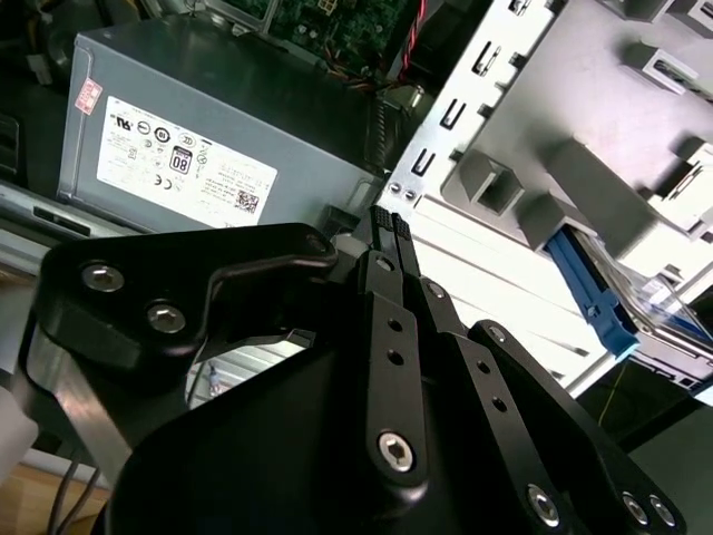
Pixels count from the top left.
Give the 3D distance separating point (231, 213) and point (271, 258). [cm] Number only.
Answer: 12.4
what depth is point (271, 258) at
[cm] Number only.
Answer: 10.0
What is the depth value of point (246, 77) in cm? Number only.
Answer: 22.4
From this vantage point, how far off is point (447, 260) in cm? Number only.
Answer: 41.2
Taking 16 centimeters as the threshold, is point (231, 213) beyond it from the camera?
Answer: Yep.
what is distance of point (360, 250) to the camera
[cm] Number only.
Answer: 13.8
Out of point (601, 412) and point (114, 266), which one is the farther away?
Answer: point (601, 412)
